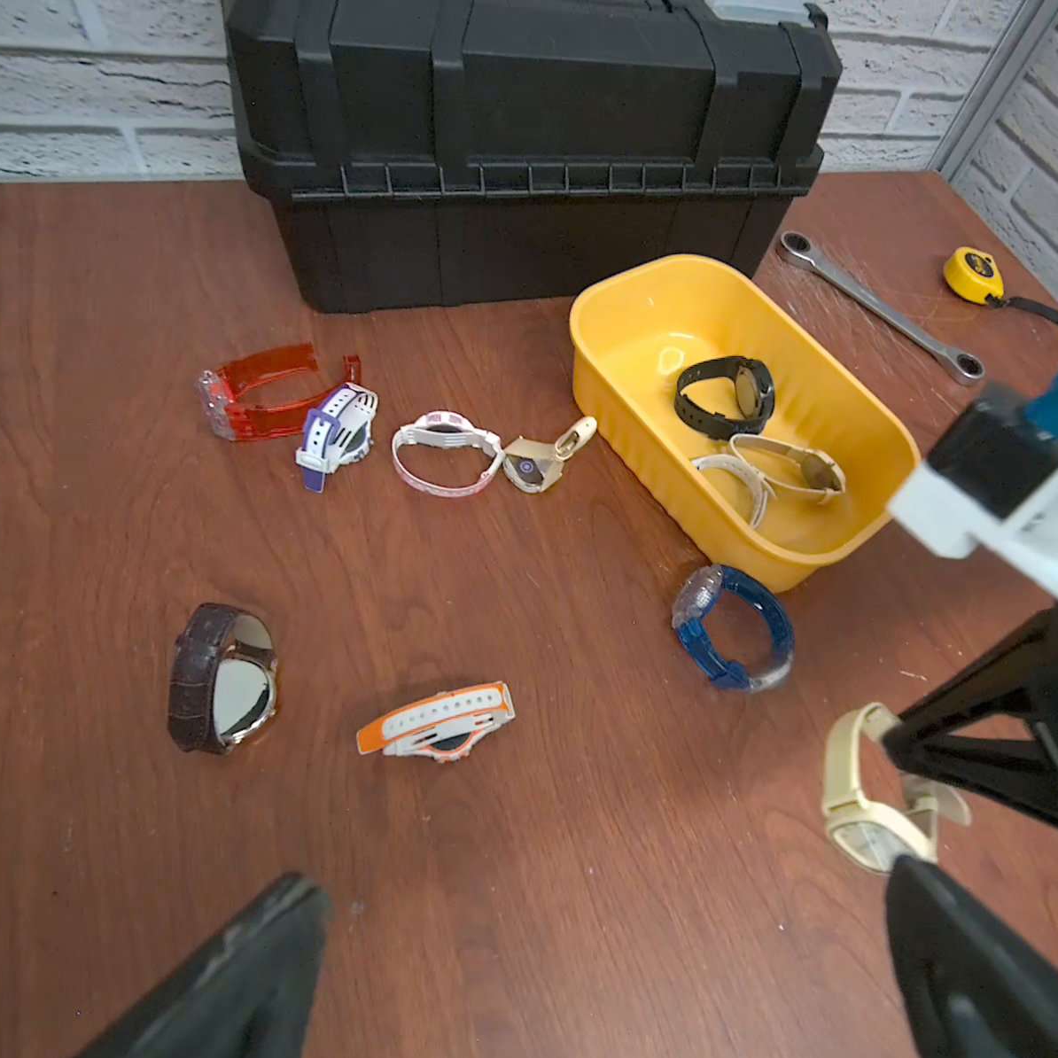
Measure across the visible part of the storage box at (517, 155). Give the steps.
True size ~ 40.0 cm
Opposite edges: (241, 155), (821, 155)
Size in the image = 821 - 241 = 580 px
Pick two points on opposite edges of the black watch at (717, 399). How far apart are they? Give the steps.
True size ~ 7.5 cm
Opposite edges: (675, 408), (774, 388)
Size in the image = sqrt((774 - 675)**2 + (408 - 388)**2) = 101 px
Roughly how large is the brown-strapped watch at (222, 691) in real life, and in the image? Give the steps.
True size ~ 7.0 cm
Opposite edges: (219, 754), (228, 606)
Size in the image = sqrt((228 - 219)**2 + (754 - 606)**2) = 148 px
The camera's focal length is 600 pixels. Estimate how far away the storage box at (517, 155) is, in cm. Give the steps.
Depth = focal length * true size / size in the image = 600 * 40.0 / 580 = 41.4 cm
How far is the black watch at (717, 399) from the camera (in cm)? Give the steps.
Depth = focal length * true size / size in the image = 600 * 7.5 / 101 = 44.6 cm
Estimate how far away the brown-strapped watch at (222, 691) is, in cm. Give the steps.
Depth = focal length * true size / size in the image = 600 * 7.0 / 148 = 28.4 cm
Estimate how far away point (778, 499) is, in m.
0.433
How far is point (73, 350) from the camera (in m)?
0.390
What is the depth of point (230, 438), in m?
0.370
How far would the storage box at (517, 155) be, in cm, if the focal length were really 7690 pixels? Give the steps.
Depth = focal length * true size / size in the image = 7690 * 40.0 / 580 = 530.3 cm
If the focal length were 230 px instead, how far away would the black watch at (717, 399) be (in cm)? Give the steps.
Depth = focal length * true size / size in the image = 230 * 7.5 / 101 = 17.1 cm
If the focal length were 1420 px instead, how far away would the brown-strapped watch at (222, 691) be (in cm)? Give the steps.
Depth = focal length * true size / size in the image = 1420 * 7.0 / 148 = 67.2 cm
